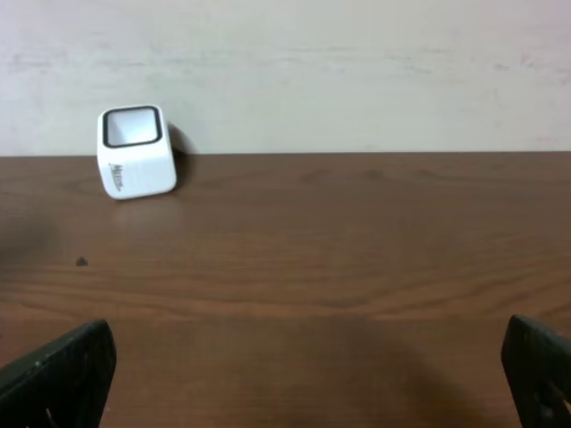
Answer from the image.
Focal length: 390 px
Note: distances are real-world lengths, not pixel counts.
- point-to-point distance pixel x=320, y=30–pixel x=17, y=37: 42.4 cm
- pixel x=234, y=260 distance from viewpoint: 38.7 cm
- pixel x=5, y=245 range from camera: 42.8 cm
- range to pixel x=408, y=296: 33.2 cm
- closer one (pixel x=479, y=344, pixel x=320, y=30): Pixel x=479, y=344
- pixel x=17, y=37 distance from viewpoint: 55.2 cm
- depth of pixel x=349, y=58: 54.1 cm
